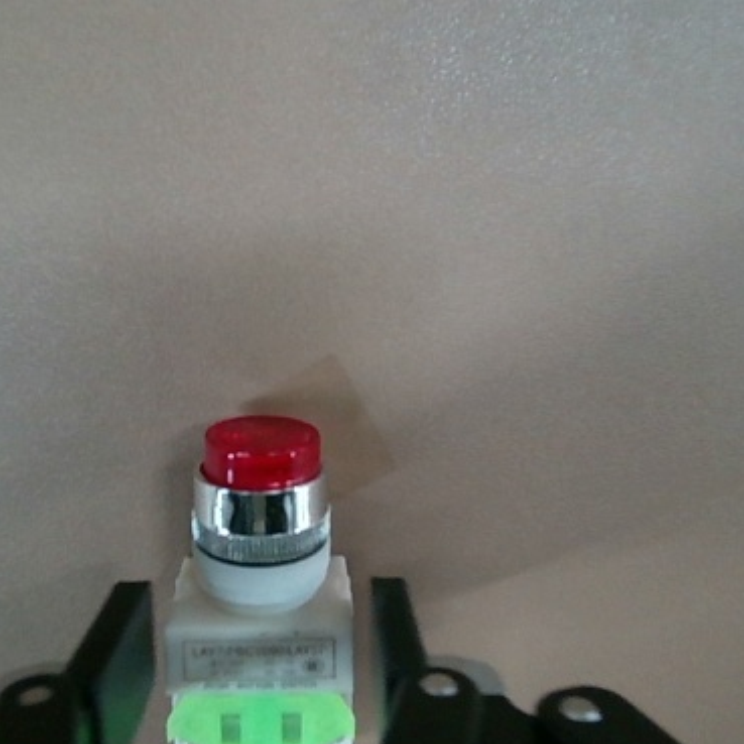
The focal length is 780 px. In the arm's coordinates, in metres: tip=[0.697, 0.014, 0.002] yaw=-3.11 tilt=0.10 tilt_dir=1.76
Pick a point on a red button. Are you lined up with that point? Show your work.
Red button: pixel (257, 454)
Going straight down, the gripper lands at: (262, 622)
Gap right in the image ≈ 0.000 m
Gap up in the image ≈ 0.041 m
Image right, in the arm's axes = (cos(yaw), sin(yaw)) = (cos(-3.11), sin(-3.11)) = (-1.000, -0.032)
Image up, in the arm's axes = (-sin(yaw), cos(yaw)) = (0.032, -1.000)
Move = gap right × image right + gap up × image up = 0.000 × (-1.000, -0.032) + 0.041 × (0.032, -1.000) = (0.001, -0.041) m
Target = tip + move = (0.697, 0.014) + (0.001, -0.041) = (0.698, -0.027) m
Distance to move = √(0.001² + (-0.041)²) = 0.041 m
Lined up (within 0.02 m)? 0.041 ≥ 0.02, so no
